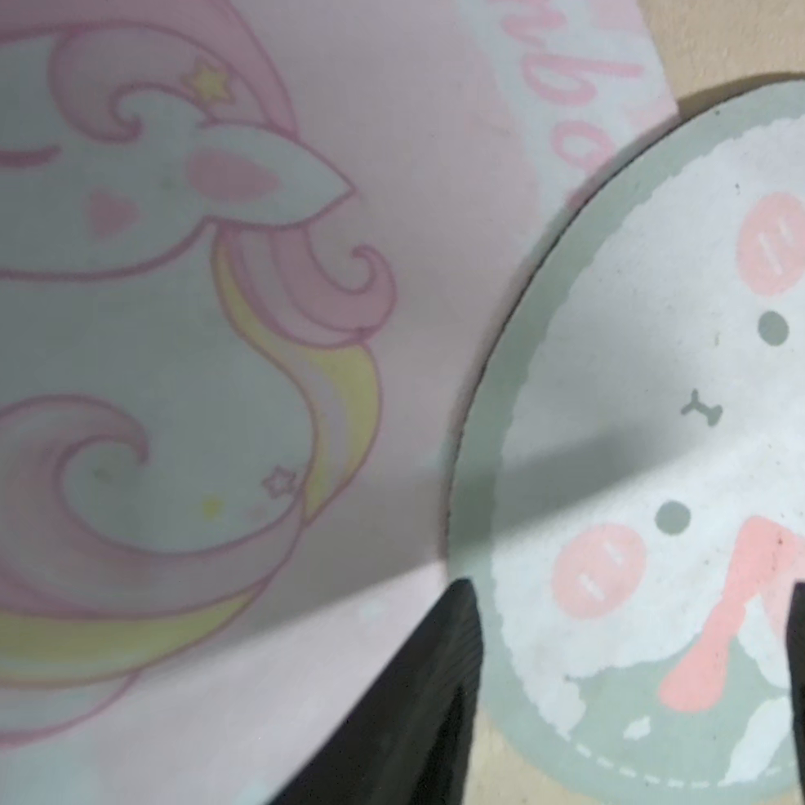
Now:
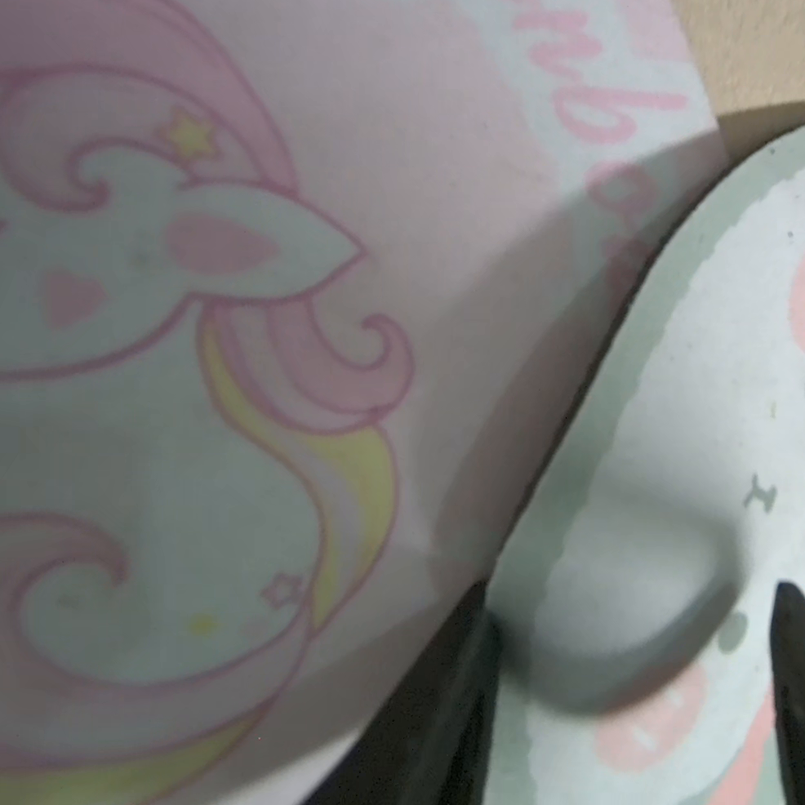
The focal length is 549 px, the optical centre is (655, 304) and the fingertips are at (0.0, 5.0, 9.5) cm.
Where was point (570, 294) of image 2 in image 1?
[535, 237]
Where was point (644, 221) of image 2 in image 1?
[596, 173]
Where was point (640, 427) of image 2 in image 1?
[570, 328]
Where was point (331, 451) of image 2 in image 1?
[324, 363]
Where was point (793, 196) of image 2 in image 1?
[741, 152]
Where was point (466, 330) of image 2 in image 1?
[441, 262]
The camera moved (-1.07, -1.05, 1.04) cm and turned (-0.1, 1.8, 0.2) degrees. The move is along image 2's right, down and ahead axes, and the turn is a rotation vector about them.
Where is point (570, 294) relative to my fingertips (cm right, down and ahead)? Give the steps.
Same point in image 1: (535, 237)
Lens distortion: small
With the camera's turn undone = (535, 237) rotated by (0.1, -1.8, -0.2) degrees = (517, 236)
Parallax in y = 236 − 294 = -58 px
Pixels from centre = 236 − 304 = -68 px
Depth = (focal length × move down − pixels from centre × move ahead) / parallax = (549 × (-1.05) − (-68) × 1.04) / (-58) = (-576.45 − (-70.72)) / (-58) = -505.73 / (-58) = 8.7 cm
Right of the camera = (x − centre x) × depth / focal length = (570 − 655) × 8.7 / 549 = -1.3 cm
Down from the camera = (y − centre y) × depth / focal length = (294 − 304) × 8.7 / 549 = -0.2 cm
From the fingertips = (right, down, depth) − fingertips = (-1.3, -0.2, 8.7) − (0.0, 5.0, 9.5) = (-1.3, -5.2, -0.8) cm
If I closed now, would that point be between the fingertips? no
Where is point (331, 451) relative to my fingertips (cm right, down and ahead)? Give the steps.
Same point in image 1: (324, 363)
Lens distortion: small
With the camera's turn undone = (324, 363) rotated by (0.1, -1.8, -0.2) degrees = (300, 364)
Parallax in y = 364 − 451 = -87 px
Pixels from centre = 364 − 304 = 60 px
Depth = (focal length × move down − pixels from centre × move ahead) / parallax = (549 × (-1.05) − 60 × 1.04) / (-87) = (-576.45 − 62.4) / (-87) = -638.85 / (-87) = 7.3 cm
Right of the camera ≈ -4.3 cm
Down from the camera ≈ 1.8 cm
From the fingertips = (right, down, depth) − fingertips = (-4.3, 1.8, 7.3) − (0.0, 5.0, 9.5) = (-4.3, -3.2, -2.2) cm
If I closed now, would that point be between the fingertips? no
